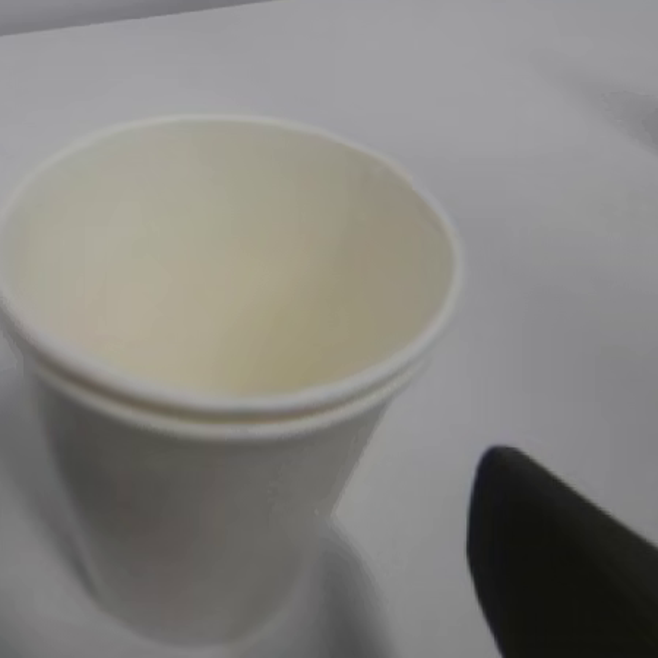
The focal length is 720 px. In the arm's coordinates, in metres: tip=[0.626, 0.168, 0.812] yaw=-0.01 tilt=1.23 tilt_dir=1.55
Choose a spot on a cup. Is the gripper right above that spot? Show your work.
Cup: pixel (222, 372)
Where the gripper would land: (224, 610)
Offset right in the image: about -0.001 m
Offset up in the image: about 0.050 m
Image right, in the arm's axes = (cos(yaw), sin(yaw)) = (cos(-0.01), sin(-0.01)) = (1.000, -0.010)
Image up, in the arm's axes = (-sin(yaw), cos(yaw)) = (0.010, 1.000)
Move = offset right * image right + offset up * image up = -0.001 * (1.000, -0.010) + 0.050 * (0.010, 1.000) = (-0.001, 0.050) m
Target = tip + move = (0.626, 0.168) + (-0.001, 0.050) = (0.625, 0.218) m
Distance to move = sqrt((-0.001)^2 + 0.050^2) = 0.050 m
Lined up (within 0.02 m)? 0.050 >= 0.02, so no
